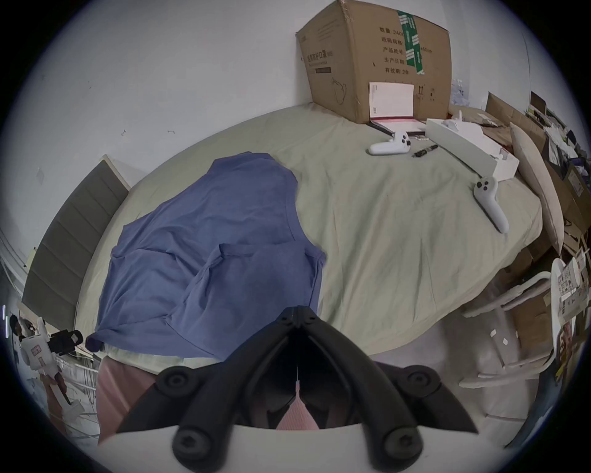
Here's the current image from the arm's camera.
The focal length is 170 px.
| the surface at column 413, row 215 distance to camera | 0.242 m. |
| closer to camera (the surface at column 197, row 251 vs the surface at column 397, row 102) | The surface at column 197, row 251. |
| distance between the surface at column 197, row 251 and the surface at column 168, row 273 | 0.074 m. |
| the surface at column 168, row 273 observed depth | 0.271 m. |
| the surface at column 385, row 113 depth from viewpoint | 0.489 m. |
